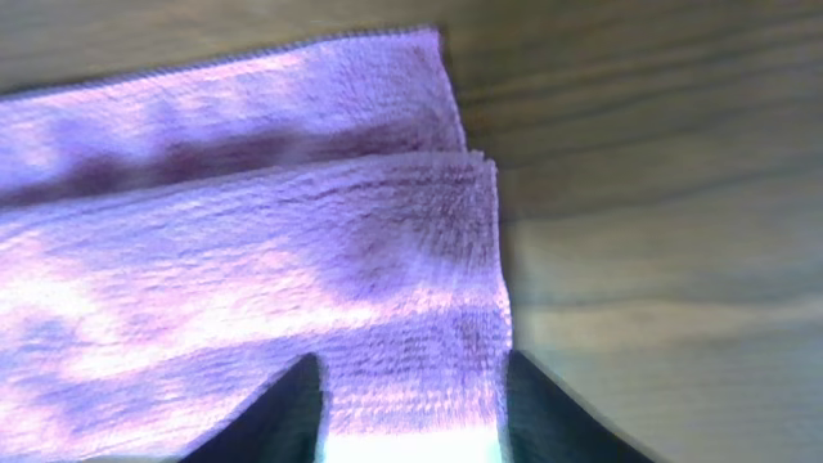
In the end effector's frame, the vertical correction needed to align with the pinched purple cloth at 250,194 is 2.7 cm up.
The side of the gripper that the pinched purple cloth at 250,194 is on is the left.
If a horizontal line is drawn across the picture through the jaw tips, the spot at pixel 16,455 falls below it.
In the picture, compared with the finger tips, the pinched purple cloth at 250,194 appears higher.
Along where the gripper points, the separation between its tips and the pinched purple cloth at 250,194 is 5.0 cm.
